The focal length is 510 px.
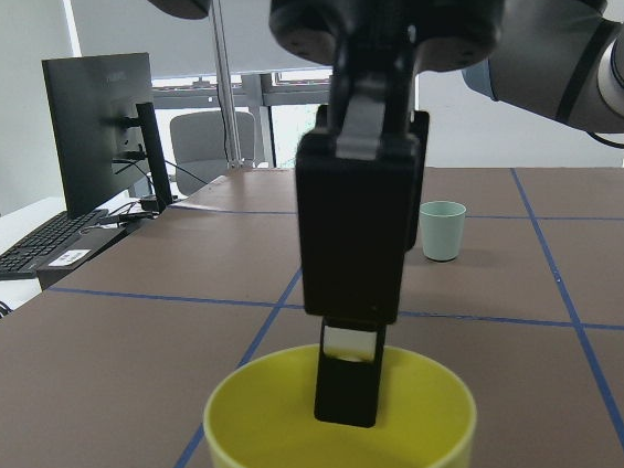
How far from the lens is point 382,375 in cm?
18.9

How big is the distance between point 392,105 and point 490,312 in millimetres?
604

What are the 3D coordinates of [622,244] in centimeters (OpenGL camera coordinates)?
(52.9, -1.8, -86.2)

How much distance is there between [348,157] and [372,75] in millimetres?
36

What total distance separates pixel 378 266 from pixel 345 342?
4.2 cm

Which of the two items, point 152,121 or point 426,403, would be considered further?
point 152,121

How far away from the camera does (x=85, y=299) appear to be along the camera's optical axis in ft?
2.623

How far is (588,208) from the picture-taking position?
3.404ft

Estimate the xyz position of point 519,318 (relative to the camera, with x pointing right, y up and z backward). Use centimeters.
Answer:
(27.4, -11.2, -67.1)

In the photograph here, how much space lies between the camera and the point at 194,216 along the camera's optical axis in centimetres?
113.4

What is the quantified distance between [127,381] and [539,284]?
58.1 cm

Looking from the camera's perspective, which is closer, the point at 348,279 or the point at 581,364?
the point at 348,279

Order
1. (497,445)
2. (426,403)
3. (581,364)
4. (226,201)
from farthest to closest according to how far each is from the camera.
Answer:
1. (226,201)
2. (581,364)
3. (497,445)
4. (426,403)

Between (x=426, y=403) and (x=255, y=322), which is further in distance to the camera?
(x=255, y=322)

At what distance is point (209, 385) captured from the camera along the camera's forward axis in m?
0.582

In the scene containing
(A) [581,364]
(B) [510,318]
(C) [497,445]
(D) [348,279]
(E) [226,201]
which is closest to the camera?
(D) [348,279]

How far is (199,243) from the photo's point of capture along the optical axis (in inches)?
38.84

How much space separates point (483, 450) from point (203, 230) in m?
0.732

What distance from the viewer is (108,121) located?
1202 millimetres

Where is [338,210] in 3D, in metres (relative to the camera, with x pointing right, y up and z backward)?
(0.007, 0.006, -0.130)

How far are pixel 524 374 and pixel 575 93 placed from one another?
1.021 ft

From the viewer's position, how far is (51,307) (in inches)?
30.84

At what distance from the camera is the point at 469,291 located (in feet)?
2.446
